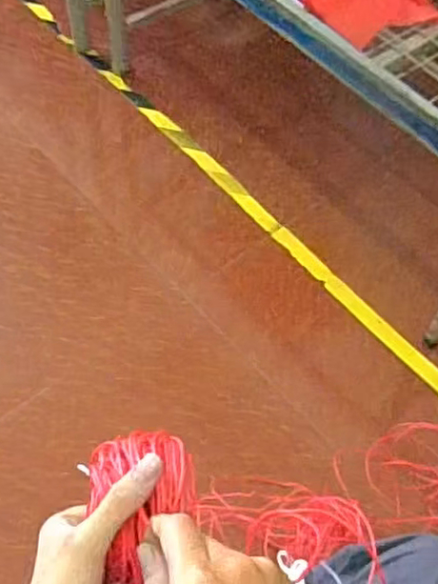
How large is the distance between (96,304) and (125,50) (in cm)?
66.8

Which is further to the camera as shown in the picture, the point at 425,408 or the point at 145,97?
the point at 145,97

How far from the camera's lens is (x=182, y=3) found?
156.1cm

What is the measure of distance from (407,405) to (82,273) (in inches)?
26.78

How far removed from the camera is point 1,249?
1328mm

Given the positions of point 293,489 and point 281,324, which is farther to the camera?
point 281,324

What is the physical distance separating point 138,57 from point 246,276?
0.641 m

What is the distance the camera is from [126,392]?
3.780ft

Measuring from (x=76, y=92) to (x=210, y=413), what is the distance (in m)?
0.914

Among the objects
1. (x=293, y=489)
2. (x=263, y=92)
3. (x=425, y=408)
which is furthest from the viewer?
(x=263, y=92)

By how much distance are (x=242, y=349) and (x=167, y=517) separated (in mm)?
921

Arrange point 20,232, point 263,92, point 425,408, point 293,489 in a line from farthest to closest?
point 263,92 → point 20,232 → point 425,408 → point 293,489

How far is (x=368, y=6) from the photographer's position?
1.058 m

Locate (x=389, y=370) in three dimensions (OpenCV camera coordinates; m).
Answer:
(0.328, 0.150, 1.225)

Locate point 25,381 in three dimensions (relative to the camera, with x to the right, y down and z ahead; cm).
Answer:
(-33.4, 15.6, 115.0)

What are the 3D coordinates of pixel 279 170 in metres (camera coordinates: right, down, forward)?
(0.143, -0.285, 1.532)

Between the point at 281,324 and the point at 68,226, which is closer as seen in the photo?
the point at 281,324

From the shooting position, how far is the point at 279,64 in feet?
5.207

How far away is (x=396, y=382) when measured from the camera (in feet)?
4.007

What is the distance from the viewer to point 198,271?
1.311m

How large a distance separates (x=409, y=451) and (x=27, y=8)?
1.457 meters

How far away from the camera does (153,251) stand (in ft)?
4.403

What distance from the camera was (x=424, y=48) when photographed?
1023mm
